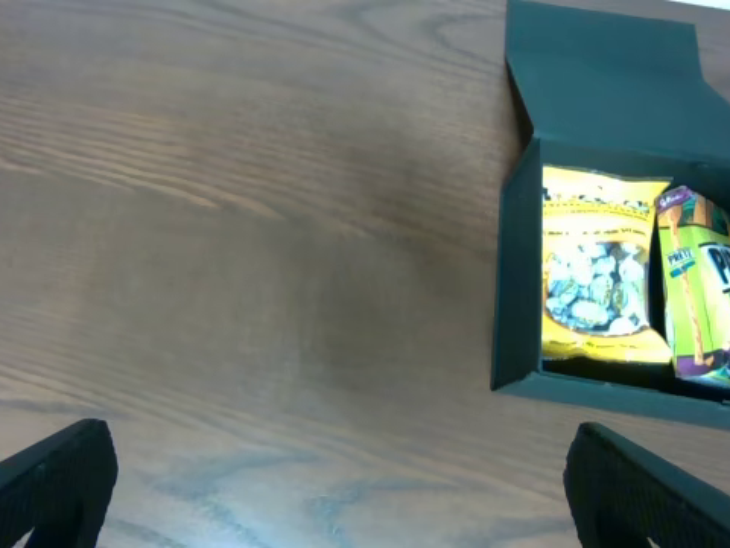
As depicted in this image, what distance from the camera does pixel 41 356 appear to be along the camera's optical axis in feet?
1.19

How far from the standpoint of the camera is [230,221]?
1.370 ft

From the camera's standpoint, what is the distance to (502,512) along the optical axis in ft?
1.16

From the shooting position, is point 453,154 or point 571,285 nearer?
point 571,285

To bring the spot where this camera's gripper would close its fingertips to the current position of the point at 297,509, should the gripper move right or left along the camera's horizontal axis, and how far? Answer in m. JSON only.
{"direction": "left", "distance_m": 0.041}

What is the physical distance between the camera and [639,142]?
39.0cm

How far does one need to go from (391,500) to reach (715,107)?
1.459 feet

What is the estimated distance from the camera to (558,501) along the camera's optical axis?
0.36 meters

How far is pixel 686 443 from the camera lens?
38.3 centimetres

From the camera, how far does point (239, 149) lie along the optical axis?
44.3 centimetres

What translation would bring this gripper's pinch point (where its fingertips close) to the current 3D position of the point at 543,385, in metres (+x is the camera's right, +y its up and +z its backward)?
(0.126, -0.041, -0.243)

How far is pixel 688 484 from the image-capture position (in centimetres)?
7.1

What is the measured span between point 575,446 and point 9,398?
15.84 inches

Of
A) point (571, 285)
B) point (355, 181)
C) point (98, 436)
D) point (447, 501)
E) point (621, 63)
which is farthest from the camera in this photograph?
point (621, 63)

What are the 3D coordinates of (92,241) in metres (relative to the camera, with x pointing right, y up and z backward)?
(-0.229, 0.027, -0.400)

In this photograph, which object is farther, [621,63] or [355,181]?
[621,63]

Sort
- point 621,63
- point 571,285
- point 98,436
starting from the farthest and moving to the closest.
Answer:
point 621,63 > point 571,285 > point 98,436

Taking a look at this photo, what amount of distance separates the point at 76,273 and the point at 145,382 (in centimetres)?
11.1

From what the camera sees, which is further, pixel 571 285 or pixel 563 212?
pixel 563 212

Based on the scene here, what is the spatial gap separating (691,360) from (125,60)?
21.76 inches

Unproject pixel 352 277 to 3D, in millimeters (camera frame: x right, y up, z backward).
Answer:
(-11, -3, -408)

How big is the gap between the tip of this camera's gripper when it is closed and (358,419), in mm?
283

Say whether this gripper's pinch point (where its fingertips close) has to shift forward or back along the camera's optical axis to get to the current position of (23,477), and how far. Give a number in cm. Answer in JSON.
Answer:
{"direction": "back", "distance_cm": 2.7}

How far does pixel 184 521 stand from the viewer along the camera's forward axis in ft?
1.09

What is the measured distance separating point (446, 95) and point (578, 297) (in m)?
0.23

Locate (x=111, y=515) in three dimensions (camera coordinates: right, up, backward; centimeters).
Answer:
(-17.6, -16.7, -33.1)

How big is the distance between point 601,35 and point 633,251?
272 millimetres
